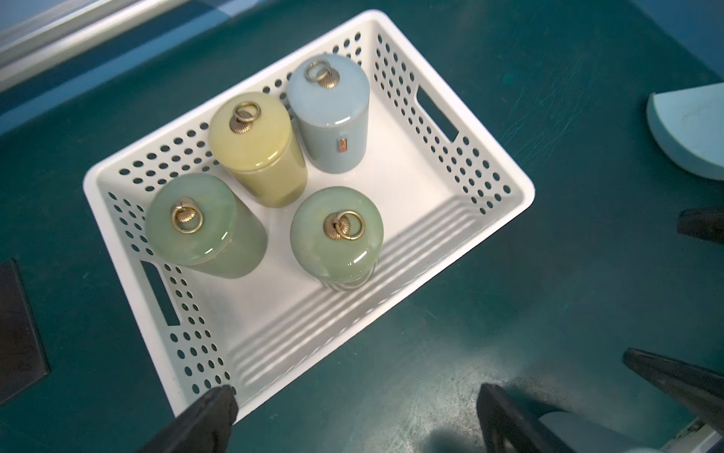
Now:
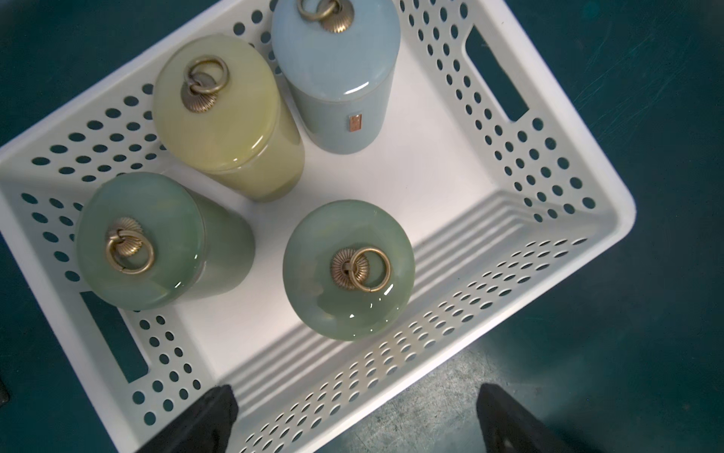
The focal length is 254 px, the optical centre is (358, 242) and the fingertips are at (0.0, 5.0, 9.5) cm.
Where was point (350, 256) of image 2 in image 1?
[336, 216]
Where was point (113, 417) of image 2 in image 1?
[156, 345]
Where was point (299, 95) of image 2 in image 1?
[305, 130]
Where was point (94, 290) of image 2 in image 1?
[154, 254]
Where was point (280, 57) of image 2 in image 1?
[293, 103]
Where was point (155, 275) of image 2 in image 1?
[200, 237]
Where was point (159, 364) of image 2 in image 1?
[188, 322]
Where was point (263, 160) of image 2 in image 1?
[277, 170]
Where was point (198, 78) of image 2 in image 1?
[241, 113]
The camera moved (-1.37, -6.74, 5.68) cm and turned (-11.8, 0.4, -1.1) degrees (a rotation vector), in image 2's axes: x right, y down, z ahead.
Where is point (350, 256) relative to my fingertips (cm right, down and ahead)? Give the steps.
Same point in image 1: (336, 216)
Lens distortion: small
Without the rotation = (336, 216) rotated by (11.8, -0.4, 1.1) degrees = (334, 161)
Parallax in y = 161 - 256 = -95 px
Pixels from centre = 161 - 242 = -81 px
Depth = (focal length · move down - pixels from centre · move ahead) / parallax = (254 · (-6.74) - (-81) · 5.68) / (-95) = (-1711.96 - (-460.08)) / (-95) = -1251.88 / (-95) = 13.2 cm
Right of the camera = (x - centre x) · depth / focal length = (350 - 358) · 13.2 / 254 = -0.4 cm
Down from the camera = (y - centre y) · depth / focal length = (256 - 242) · 13.2 / 254 = 0.7 cm
Offset = (right, down, depth) - fingertips = (-0.4, 0.7, 13.2) - (0.0, 5.0, 9.5) = (-0.4, -4.3, 3.7) cm
Would the fingertips close on that exact spot? no
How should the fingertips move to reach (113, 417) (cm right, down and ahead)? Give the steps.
Same point in image 1: (156, 345)
Lens distortion: small
Without the rotation = (156, 345) rotated by (11.8, -0.4, 1.1) degrees = (163, 285)
Parallax in y = 285 - 417 = -132 px
Pixels from centre = 285 - 242 = 43 px
Depth = (focal length · move down - pixels from centre · move ahead) / parallax = (254 · (-6.74) - 43 · 5.68) / (-132) = (-1711.96 - 244.24) / (-132) = -1956.2 / (-132) = 14.8 cm
Right of the camera ≈ -14.4 cm
Down from the camera ≈ 9.5 cm
Offset = (right, down, depth) - fingertips = (-14.4, 9.5, 14.8) - (0.0, 5.0, 9.5) = (-14.4, 4.5, 5.3) cm
Would the fingertips close on that exact spot? no
